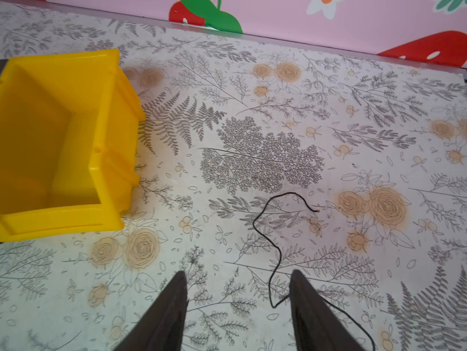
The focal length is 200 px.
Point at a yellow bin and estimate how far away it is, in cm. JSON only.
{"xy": [49, 178], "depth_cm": 23.9}
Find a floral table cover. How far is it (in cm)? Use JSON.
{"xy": [267, 120], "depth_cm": 27.4}
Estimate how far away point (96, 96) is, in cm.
26.4
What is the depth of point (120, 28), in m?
0.358
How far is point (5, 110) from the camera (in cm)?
20.0
